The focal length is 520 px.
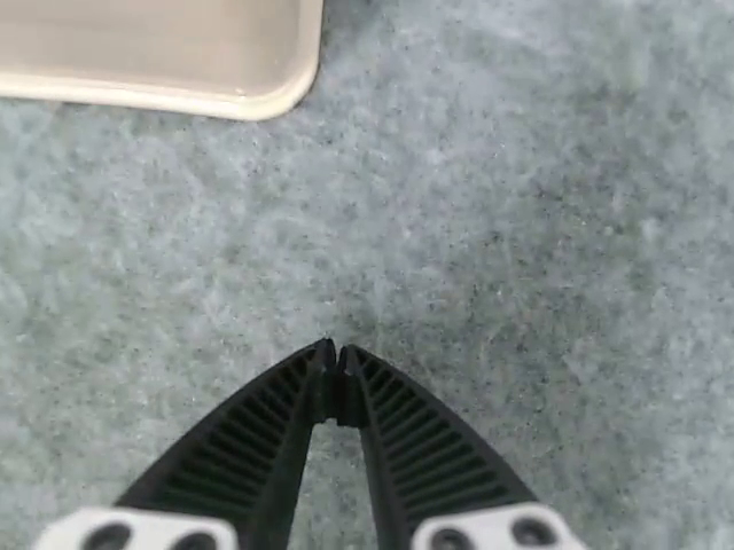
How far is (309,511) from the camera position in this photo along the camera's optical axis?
0.13 meters

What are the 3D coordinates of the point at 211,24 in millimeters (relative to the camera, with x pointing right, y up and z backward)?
(-46, 69, -142)

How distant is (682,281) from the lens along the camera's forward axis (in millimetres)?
147

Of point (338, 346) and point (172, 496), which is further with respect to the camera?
point (338, 346)

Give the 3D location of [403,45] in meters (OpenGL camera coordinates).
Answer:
(0.007, 0.065, -0.147)

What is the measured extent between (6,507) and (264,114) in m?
0.12

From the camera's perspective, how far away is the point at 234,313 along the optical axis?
0.14 m

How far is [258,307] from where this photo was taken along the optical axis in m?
0.14

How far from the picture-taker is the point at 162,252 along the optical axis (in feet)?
0.45

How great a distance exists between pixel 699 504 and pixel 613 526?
0.03 m

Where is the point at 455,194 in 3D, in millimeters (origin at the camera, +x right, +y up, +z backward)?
(22, 23, -144)

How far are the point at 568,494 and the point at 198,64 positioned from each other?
0.15m

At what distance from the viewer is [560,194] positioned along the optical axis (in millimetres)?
147

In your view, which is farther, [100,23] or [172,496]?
[100,23]

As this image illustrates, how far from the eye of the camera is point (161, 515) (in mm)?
75

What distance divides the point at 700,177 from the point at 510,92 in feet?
0.20

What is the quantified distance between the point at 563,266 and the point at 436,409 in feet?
0.21

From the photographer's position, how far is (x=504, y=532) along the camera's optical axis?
0.07 meters

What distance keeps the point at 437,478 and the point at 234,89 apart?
11.1 centimetres

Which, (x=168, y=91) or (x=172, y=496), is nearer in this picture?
(x=172, y=496)

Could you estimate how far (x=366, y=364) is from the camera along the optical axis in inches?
4.63
